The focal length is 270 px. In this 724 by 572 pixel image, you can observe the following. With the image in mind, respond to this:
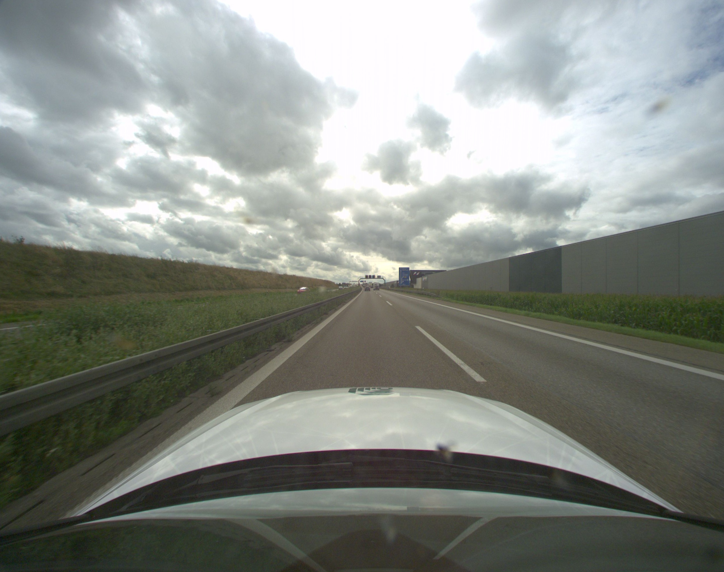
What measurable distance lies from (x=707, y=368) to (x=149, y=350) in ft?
29.6

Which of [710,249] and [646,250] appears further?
[646,250]

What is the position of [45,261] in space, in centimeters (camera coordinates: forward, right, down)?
(2208, -2623, -185)

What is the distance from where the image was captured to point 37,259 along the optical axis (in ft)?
71.5

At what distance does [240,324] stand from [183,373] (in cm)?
209

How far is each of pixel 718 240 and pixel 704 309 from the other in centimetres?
5312

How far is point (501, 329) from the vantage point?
9.32 metres

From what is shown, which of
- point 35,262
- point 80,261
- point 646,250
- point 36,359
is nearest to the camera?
point 36,359

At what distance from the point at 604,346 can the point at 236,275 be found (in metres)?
56.6

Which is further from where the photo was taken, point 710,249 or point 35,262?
point 710,249

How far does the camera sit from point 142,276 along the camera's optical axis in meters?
29.7

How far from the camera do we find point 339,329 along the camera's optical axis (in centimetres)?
982

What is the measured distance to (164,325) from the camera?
472 centimetres

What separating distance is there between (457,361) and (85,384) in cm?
536

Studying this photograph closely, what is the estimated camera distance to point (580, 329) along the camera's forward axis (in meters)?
9.19

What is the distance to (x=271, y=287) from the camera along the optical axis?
63.2 m

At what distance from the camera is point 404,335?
27.7 feet

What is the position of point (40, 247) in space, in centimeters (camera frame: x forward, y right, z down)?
(2324, -2803, -311)

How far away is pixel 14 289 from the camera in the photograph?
1786 cm

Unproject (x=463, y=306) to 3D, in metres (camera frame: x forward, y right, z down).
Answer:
(19.50, 6.94, 1.60)

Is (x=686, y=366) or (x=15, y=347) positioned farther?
(x=686, y=366)

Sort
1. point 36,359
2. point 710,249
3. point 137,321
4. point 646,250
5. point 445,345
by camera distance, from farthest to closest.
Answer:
point 646,250 → point 710,249 → point 445,345 → point 137,321 → point 36,359

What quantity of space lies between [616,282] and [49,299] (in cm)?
9053
